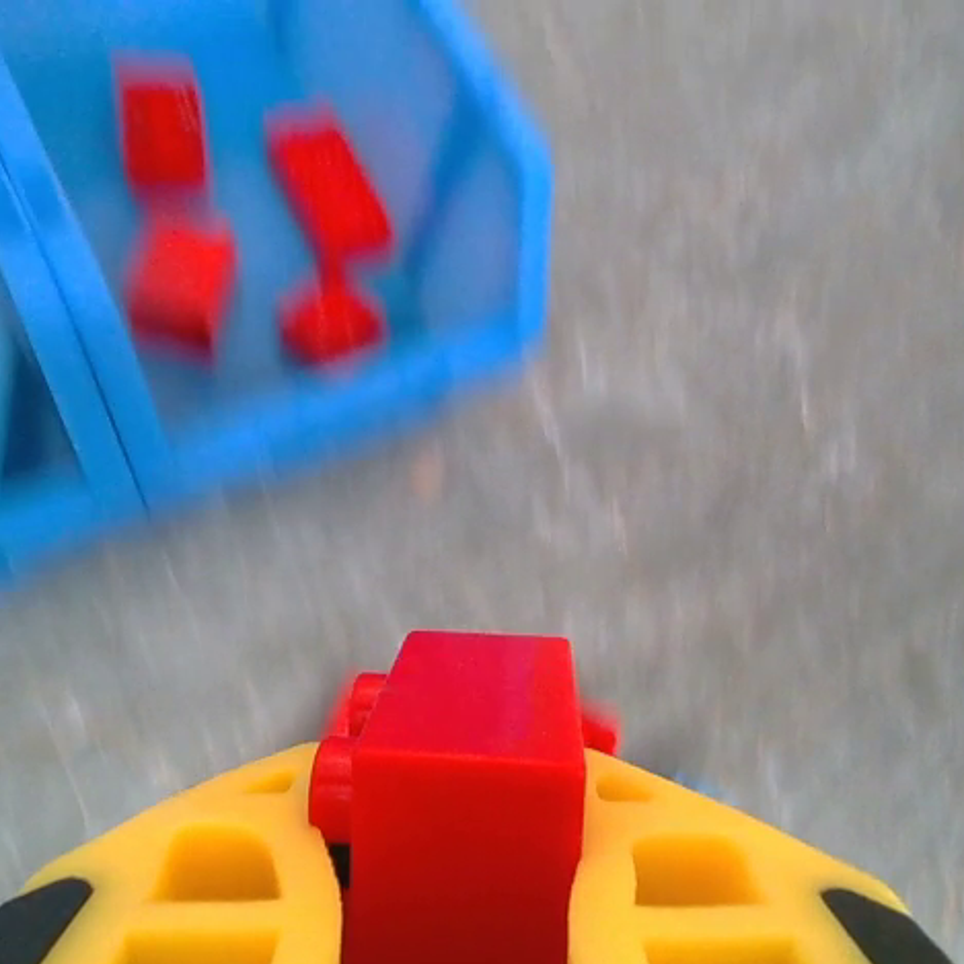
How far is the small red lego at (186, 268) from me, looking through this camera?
I'd say 29.9 centimeters.
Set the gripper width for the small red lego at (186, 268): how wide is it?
Close to 3.5 centimeters.
